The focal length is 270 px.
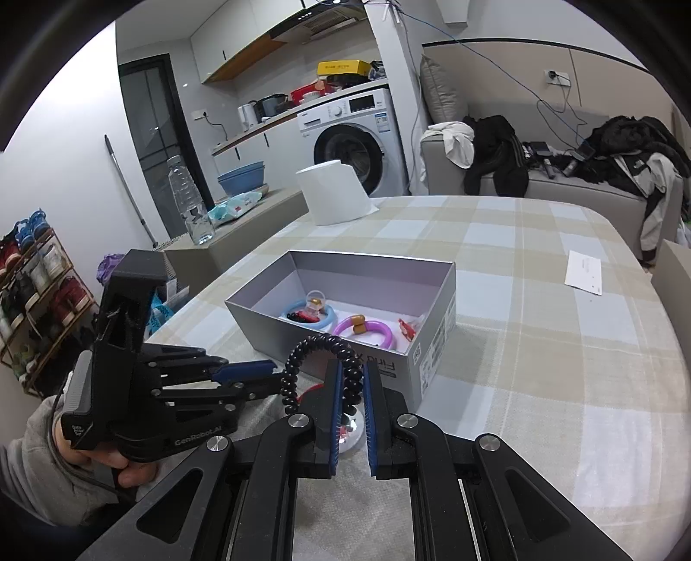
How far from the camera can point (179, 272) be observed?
664 mm

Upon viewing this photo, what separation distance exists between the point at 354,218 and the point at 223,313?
0.308 meters

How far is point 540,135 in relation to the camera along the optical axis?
1019 millimetres

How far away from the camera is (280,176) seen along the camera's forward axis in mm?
1770

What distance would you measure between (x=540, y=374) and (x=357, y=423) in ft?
0.464

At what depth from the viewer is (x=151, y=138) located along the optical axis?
55.45 inches

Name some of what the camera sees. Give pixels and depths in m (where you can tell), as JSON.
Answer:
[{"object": "red charm", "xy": [406, 331], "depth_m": 0.214}, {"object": "black bead bracelet", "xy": [317, 367]}, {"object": "white card", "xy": [582, 271]}, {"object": "purple ring", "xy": [364, 332]}, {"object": "water bottle", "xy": [188, 202]}, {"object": "white paper roll", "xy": [335, 193], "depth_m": 0.486}]

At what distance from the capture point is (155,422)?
108 millimetres

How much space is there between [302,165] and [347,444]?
1.800 meters

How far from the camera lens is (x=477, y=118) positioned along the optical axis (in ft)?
3.906

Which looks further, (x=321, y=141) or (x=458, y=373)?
(x=321, y=141)

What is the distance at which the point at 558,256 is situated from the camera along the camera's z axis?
0.262 m

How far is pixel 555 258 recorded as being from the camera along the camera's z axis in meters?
0.262

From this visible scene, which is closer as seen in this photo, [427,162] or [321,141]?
[427,162]

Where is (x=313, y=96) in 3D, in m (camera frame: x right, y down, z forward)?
(-0.250, -1.275, 1.300)

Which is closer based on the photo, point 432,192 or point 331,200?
point 331,200

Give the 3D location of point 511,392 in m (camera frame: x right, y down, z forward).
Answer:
(0.112, 0.066, 0.157)

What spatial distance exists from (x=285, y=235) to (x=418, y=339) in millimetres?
454
